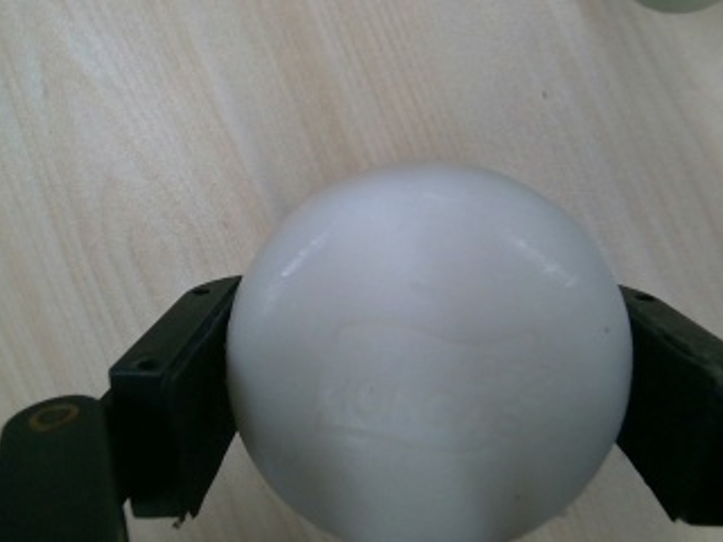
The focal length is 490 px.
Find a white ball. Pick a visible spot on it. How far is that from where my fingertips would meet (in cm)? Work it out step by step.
Where the fingertips would meet: at (404, 299), depth ≈ 11.2 cm
White ball: at (430, 344), depth ≈ 6.7 cm
Ahead = object depth - fingertip depth = 6.7 - 11.2 = -4.5 cm
Right of the fingertips ≈ 0.0 cm
Down from the fingertips ≈ 0.4 cm
Straight-line distance = √(ahead² + right² + down²) = √((-4.5)² + 0.0² + 0.4²) = 4.5 cm
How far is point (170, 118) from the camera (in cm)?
13.4
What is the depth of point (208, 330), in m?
0.08
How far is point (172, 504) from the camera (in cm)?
6.9
